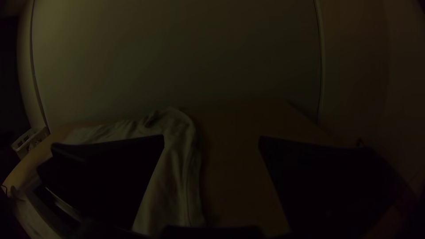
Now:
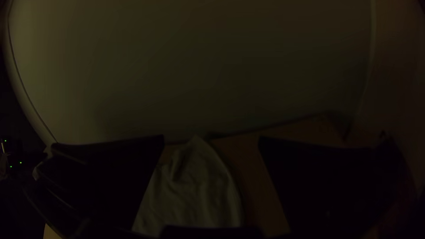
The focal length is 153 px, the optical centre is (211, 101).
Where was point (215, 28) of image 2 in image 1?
[193, 27]
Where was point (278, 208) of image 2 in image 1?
[229, 140]
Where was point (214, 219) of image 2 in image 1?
[170, 144]
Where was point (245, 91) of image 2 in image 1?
[210, 71]
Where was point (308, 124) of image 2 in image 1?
[261, 100]
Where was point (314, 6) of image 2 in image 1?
[260, 15]
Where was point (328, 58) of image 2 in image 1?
[275, 51]
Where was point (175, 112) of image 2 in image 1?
[158, 85]
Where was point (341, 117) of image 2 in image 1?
[301, 110]
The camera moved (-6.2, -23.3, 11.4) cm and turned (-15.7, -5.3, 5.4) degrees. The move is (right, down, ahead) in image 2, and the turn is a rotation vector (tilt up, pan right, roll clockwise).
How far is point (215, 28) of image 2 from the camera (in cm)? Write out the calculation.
Match in image 1: (193, 27)
Lens distortion: too large to triangulate
Estimated depth ≈ 30.2 cm
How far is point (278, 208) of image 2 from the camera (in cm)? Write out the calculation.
Match in image 1: (229, 140)
Lens distortion: too large to triangulate
Estimated depth ≈ 23.4 cm
